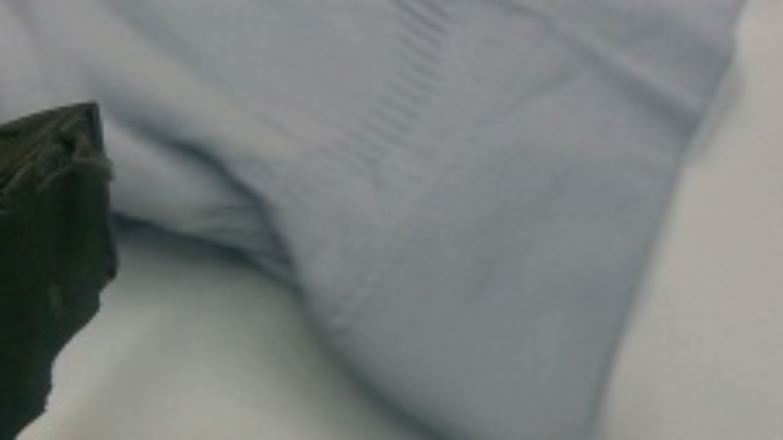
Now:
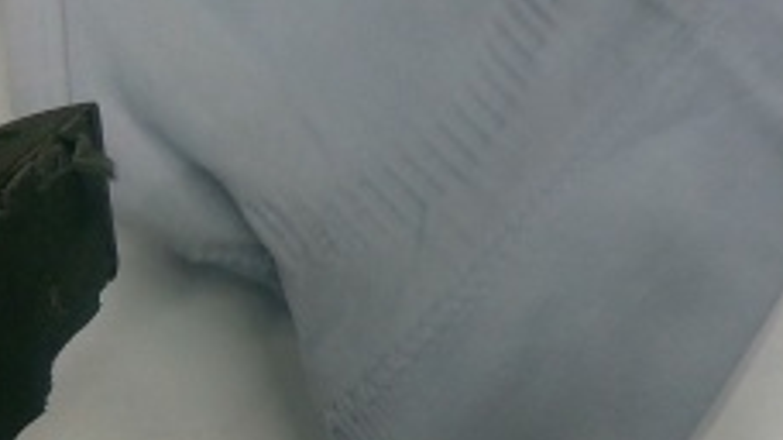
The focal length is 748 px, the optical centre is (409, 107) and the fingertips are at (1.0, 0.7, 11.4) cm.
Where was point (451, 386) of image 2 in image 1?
[430, 283]
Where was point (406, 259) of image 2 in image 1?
[370, 197]
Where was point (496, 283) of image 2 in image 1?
[447, 206]
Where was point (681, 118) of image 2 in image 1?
[559, 83]
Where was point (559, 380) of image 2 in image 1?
[515, 274]
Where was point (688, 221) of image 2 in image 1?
[584, 157]
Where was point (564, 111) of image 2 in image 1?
[469, 87]
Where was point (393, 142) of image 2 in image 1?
[338, 124]
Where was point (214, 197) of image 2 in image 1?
[200, 173]
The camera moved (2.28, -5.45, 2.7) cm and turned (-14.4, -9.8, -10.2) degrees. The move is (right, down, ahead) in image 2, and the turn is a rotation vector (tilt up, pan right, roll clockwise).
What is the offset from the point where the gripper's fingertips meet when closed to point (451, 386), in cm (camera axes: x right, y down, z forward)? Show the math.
Same point in image 1: (430, 283)
Lens distortion: small
With the camera's turn undone = (430, 283) rotated by (14.4, 9.8, 10.2) degrees = (543, 106)
Disparity in y = 106 − 386 = -280 px
Pixels from centre = 106 − 107 = -1 px
Depth = (focal length × move down − pixels from centre × move ahead) / disparity = (748 × (-5.45) − (-1) × 2.7) / (-280) = (-4076.6 − (-2.7)) / (-280) = -4073.9 / (-280) = 14.5 cm
Right of the camera = (x − centre x) × depth / focal length = (451 − 409) × 14.5 / 748 = 0.8 cm
Down from the camera = (y − centre y) × depth / focal length = (386 − 107) × 14.5 / 748 = 5.4 cm
Offset = (right, down, depth) − fingertips = (0.8, 5.4, 14.5) − (1.0, 0.7, 11.4) = (-0.2, 4.7, 3.1) cm
Would closing now pinch that exact spot? no
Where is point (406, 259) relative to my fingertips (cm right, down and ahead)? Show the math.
Same point in image 1: (370, 197)
Lens distortion: small
With the camera's turn undone = (370, 197) rotated by (14.4, 9.8, 10.2) degrees = (500, 12)
Disparity in y = 12 − 259 = -247 px
Pixels from centre = 12 − 107 = -95 px
Depth = (focal length × move down − pixels from centre × move ahead) / disparity = (748 × (-5.45) − (-95) × 2.7) / (-247) = (-4076.6 − (-256.5)) / (-247) = -3820.1 / (-247) = 15.5 cm
Right of the camera = (x − centre x) × depth / focal length = (406 − 409) × 15.5 / 748 = -0.1 cm
Down from the camera = (y − centre y) × depth / focal length = (259 − 107) × 15.5 / 748 = 3.1 cm
Offset = (right, down, depth) − fingertips = (-0.1, 3.1, 15.5) − (1.0, 0.7, 11.4) = (-1.1, 2.4, 4.1) cm
Would closing now pinch that exact spot? no
